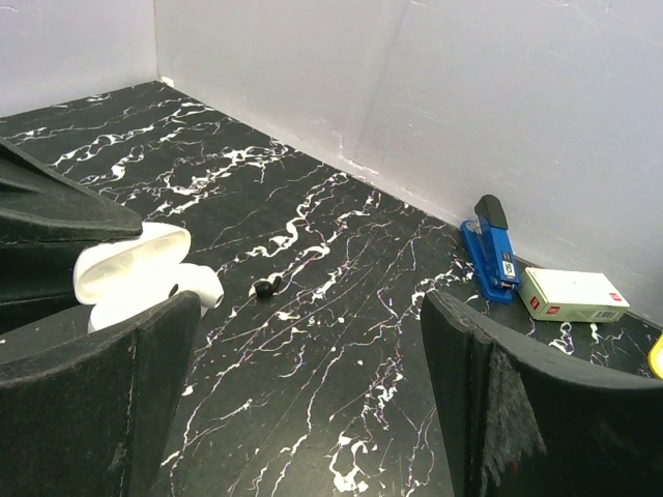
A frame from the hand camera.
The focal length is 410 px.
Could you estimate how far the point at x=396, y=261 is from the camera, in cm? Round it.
about 49 cm
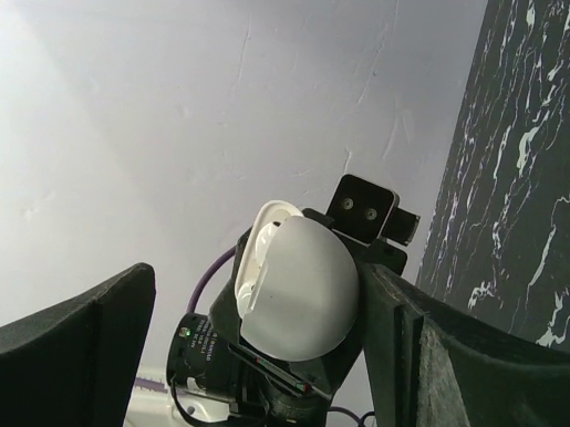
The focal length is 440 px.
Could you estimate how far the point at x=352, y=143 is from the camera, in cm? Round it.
about 68 cm
